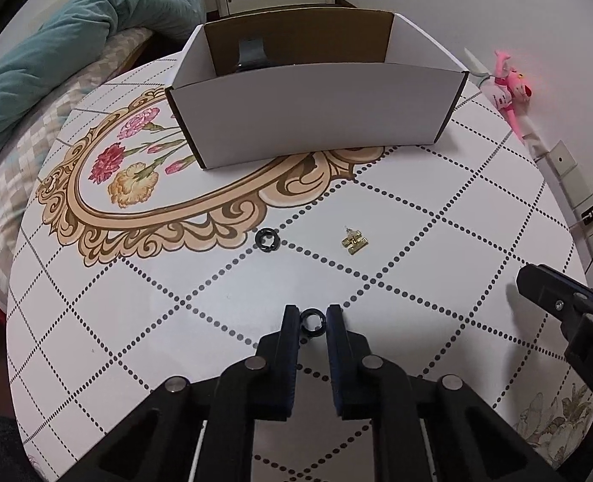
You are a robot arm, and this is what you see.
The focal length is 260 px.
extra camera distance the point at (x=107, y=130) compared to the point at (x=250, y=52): 60 mm
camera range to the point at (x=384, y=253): 142 mm
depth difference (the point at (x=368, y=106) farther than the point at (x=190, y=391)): 77 mm
